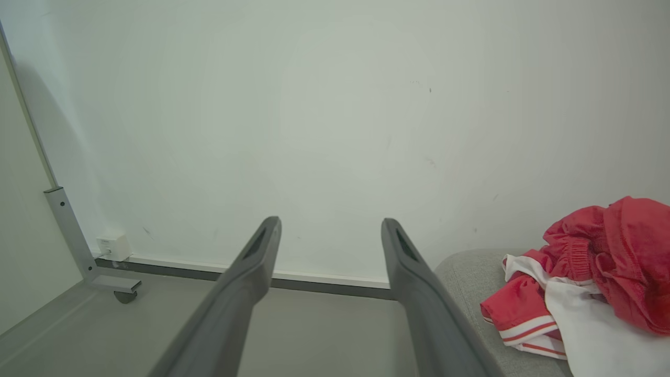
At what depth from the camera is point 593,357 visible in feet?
0.726

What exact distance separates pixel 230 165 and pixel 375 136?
40.1cm

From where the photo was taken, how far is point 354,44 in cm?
54.4

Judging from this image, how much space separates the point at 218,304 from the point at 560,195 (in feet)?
2.527

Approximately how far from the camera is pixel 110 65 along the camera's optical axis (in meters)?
0.654

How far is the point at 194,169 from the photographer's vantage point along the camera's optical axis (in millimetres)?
736

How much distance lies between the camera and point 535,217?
24.43 inches

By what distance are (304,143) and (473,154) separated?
404 mm

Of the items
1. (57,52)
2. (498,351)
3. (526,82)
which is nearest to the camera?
(498,351)

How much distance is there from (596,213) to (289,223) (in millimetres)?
641

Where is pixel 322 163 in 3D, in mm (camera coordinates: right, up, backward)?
(-33, 116, -663)

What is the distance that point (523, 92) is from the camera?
52.2cm

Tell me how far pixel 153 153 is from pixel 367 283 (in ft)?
2.434

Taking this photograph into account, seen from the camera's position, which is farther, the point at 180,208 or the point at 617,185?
the point at 180,208

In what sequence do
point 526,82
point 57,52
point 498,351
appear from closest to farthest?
point 498,351 → point 526,82 → point 57,52

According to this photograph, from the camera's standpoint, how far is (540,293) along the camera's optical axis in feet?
0.912

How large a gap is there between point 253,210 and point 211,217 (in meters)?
0.148

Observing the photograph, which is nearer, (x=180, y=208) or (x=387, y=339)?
(x=387, y=339)

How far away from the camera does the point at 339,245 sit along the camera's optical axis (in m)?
0.753

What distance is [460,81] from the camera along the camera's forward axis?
536mm

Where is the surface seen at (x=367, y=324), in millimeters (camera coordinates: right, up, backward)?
(91, -324, -715)

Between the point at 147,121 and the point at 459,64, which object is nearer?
the point at 459,64

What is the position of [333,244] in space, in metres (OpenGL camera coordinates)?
(-0.006, -0.106, -0.756)
